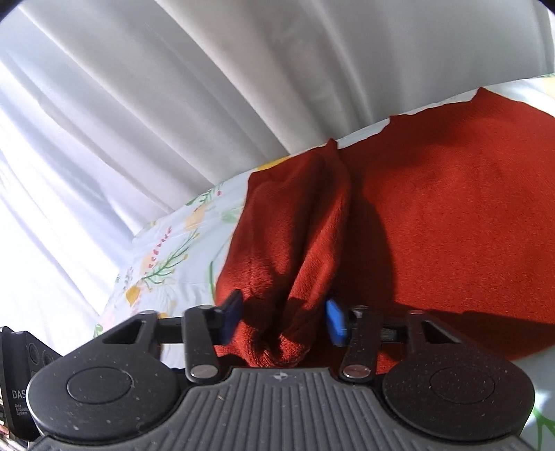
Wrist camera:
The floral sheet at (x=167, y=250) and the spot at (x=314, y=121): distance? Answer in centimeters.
I'd say 36.3 cm.
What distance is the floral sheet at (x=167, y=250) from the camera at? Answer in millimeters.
482 mm.
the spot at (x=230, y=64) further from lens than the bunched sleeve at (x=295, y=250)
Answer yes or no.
yes
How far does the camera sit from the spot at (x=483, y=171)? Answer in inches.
Maybe 5.9 in.
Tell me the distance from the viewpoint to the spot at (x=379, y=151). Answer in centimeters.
24.5 cm or so.
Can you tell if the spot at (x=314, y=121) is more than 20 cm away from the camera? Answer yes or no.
yes
